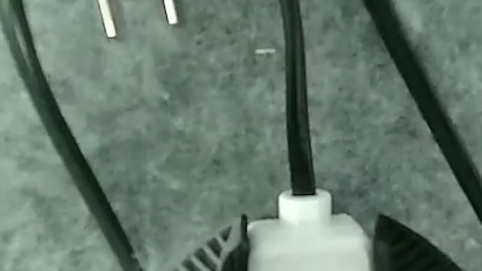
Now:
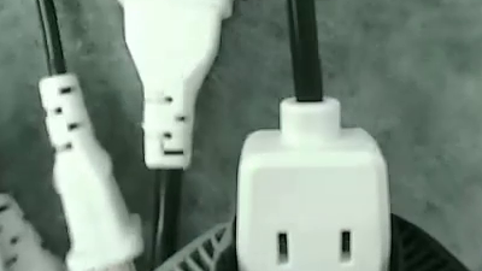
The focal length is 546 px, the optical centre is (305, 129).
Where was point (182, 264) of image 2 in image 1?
on the gripper
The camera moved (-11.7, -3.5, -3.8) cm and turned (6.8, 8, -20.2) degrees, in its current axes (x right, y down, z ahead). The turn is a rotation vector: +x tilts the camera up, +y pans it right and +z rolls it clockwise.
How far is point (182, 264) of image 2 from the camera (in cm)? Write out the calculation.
In image 1: it moves with the camera, so can't triangulate
Depth: about 10.3 cm
